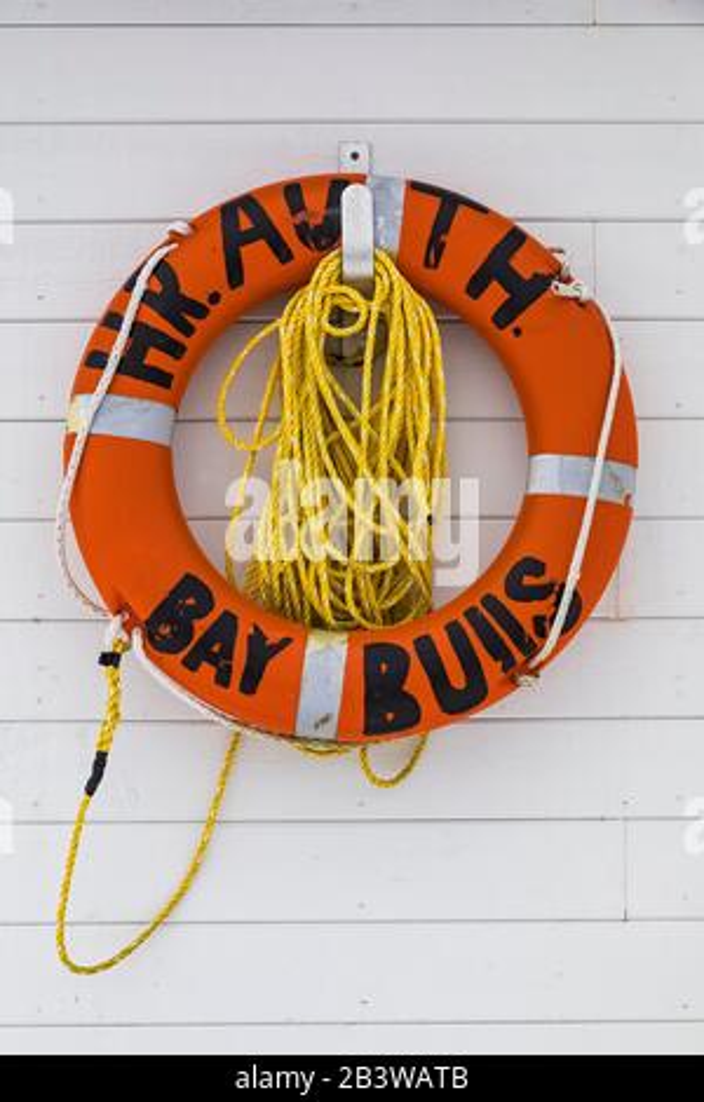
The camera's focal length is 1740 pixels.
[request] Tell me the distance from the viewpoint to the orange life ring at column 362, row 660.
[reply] 2245 mm
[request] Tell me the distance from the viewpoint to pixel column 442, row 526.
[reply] 2431 mm
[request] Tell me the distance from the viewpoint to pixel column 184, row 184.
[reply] 2435 mm
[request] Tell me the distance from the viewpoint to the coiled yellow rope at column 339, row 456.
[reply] 2363 mm
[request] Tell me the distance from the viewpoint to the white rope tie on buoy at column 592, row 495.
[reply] 2271 mm
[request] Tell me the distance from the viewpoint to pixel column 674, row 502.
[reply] 2465 mm
